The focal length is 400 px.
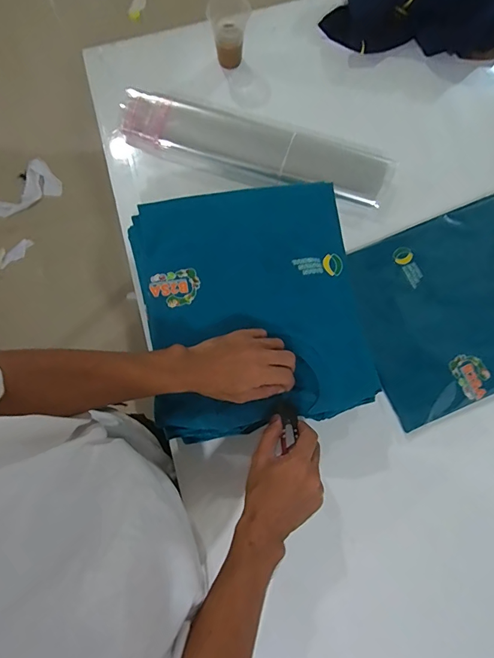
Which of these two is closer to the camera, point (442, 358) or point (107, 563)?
point (107, 563)

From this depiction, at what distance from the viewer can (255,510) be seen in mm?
439

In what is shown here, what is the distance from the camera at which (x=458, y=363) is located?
0.604 m

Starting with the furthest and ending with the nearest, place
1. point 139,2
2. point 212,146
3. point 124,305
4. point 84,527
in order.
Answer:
point 139,2, point 124,305, point 212,146, point 84,527

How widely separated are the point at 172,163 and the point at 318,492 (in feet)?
1.833

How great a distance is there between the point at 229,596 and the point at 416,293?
1.612ft

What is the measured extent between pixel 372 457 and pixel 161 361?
1.149ft

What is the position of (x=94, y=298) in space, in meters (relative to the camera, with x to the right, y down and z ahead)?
(-0.618, -0.125, 1.593)

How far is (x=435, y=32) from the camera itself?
0.712 meters

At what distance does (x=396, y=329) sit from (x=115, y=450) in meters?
0.439

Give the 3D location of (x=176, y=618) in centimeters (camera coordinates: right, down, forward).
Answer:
(-6.7, 27.3, 36.6)

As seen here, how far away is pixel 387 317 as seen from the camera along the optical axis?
61.6 centimetres

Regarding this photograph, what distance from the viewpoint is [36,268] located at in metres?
1.637

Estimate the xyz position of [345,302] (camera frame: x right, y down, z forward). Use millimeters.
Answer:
(150, -39, 610)

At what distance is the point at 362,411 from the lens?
1.934ft

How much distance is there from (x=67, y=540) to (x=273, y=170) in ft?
1.922

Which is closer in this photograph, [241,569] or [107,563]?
[107,563]

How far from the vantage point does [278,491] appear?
43.8 cm

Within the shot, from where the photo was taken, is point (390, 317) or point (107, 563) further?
point (390, 317)

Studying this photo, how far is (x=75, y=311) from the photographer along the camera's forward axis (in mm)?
1587

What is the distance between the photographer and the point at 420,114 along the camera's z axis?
70.7cm

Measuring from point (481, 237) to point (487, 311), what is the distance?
12.7cm

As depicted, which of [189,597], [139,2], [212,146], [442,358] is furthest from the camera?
[139,2]
